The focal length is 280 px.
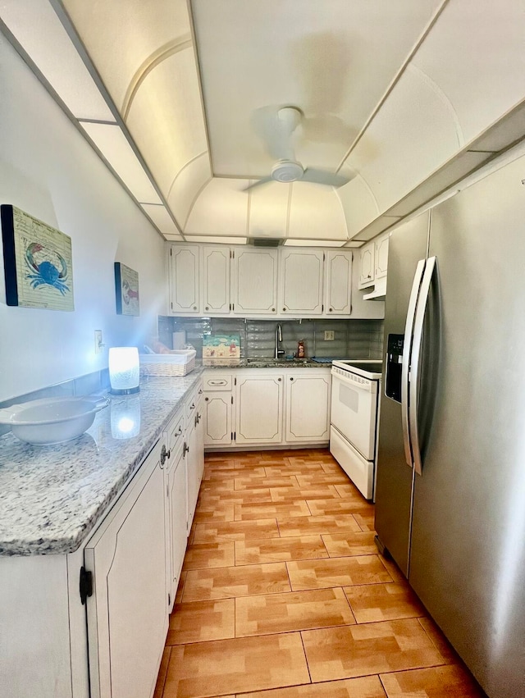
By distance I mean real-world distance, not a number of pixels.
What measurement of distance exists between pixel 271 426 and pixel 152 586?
1980 millimetres

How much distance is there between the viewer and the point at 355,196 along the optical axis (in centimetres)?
233

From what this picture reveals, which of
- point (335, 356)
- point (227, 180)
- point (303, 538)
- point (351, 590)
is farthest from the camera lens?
point (335, 356)

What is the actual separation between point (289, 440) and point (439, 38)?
2.81m

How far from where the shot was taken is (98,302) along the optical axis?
4.84 feet

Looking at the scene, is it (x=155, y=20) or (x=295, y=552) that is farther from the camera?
(x=295, y=552)

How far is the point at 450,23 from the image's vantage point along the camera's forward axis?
1064 millimetres

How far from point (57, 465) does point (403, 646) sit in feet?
4.85

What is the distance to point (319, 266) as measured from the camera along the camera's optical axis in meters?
3.03

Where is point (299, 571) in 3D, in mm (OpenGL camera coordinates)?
(195, -1160, -1486)

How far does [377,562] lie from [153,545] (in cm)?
128

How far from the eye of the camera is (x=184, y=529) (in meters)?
1.44

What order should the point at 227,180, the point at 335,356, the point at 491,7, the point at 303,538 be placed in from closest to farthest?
the point at 491,7, the point at 303,538, the point at 227,180, the point at 335,356

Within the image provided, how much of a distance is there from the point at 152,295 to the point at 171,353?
2.25ft

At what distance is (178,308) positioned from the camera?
2.93 m

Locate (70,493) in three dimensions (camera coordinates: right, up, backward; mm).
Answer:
(-395, -298, -588)

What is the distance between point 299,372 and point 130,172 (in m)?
2.04

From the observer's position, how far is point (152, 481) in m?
0.91

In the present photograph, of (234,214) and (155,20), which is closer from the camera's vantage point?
(155,20)

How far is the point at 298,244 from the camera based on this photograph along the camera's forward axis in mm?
2918

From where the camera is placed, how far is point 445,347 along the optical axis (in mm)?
1088

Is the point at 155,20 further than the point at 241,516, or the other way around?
the point at 241,516

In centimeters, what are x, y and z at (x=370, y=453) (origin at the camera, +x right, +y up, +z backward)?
(78, -76, -206)
